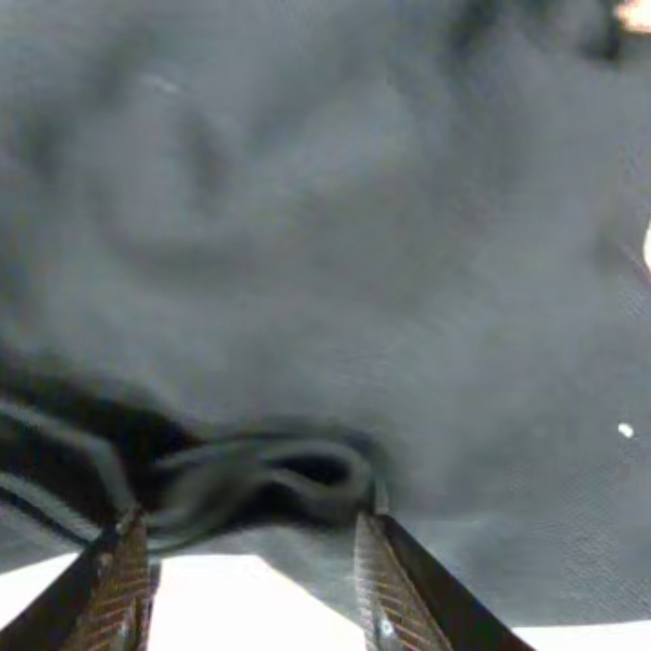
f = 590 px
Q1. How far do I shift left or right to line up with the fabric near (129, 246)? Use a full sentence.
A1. Measured left/right from the fingertips, the fabric sits 2.8 centimeters to the left.

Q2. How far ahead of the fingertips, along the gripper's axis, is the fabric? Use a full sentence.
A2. Moving straight along its axis, the tool tip reaches the level of the fabric after 4.2 centimeters.

